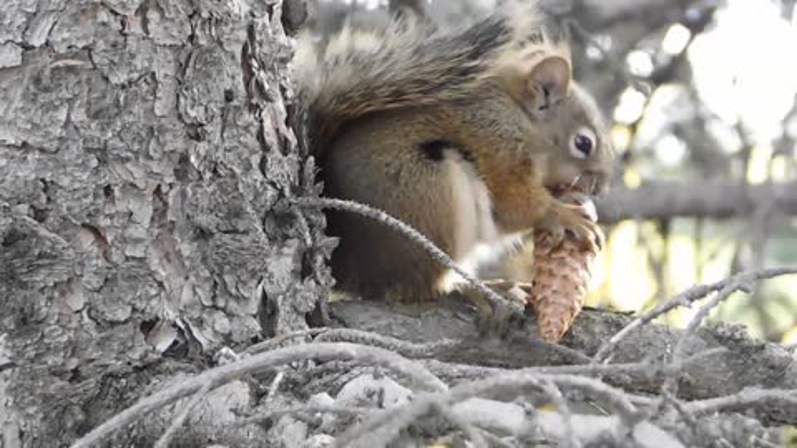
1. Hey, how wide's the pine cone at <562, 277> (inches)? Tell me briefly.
roughly 0.8 in
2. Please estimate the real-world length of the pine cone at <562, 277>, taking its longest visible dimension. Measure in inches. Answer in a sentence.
I'd say 2.2 in.
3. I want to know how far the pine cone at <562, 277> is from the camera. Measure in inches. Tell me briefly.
28.6 in, roughly.
